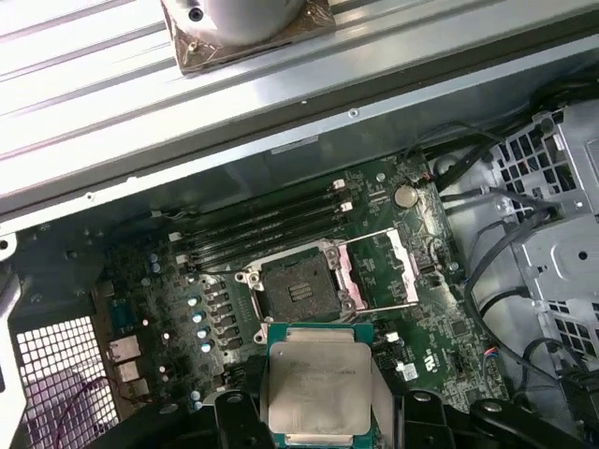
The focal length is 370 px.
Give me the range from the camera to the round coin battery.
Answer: Relative to the camera, the round coin battery sits at a depth of 0.324 metres.
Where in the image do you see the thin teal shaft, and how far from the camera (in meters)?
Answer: I don't see any thin teal shaft in this image.
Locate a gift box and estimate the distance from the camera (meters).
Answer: The camera can't see the gift box from here.
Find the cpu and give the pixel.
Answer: (318, 383)
